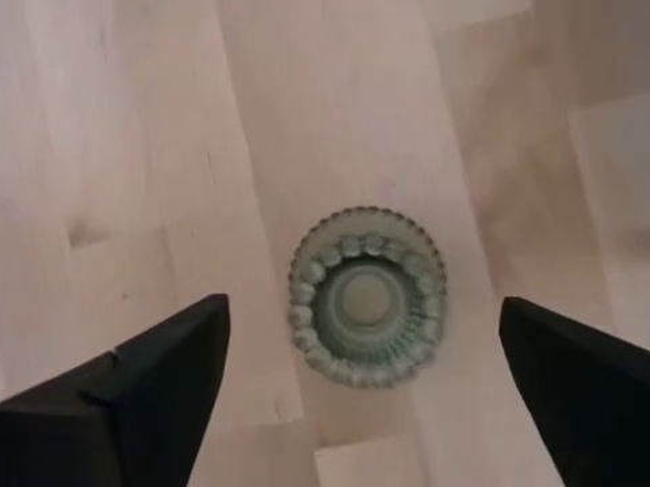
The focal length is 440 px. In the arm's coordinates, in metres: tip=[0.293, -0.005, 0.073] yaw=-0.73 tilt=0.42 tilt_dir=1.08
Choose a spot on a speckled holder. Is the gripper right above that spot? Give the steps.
Speckled holder: pixel (367, 282)
Where the gripper would land: (372, 295)
Error right in the image ≈ -0.002 m
Error up in the image ≈ 0.005 m
Image right, in the arm's axes = (cos(yaw), sin(yaw)) = (cos(-0.73), sin(-0.73)) = (0.745, -0.667)
Image up, in the arm's axes = (-sin(yaw), cos(yaw)) = (0.667, 0.745)
Move = error right * image right + error up * image up = -0.002 * (0.745, -0.667) + 0.005 * (0.667, 0.745) = (0.002, 0.005) m
Target = tip + move = (0.293, -0.005) + (0.002, 0.005) = (0.295, 0.000) m
Length of the move = sqrt(0.002^2 + 0.005^2) = 0.005 m
Lined up (within 0.02 m)? 0.005 < 0.02, so yes
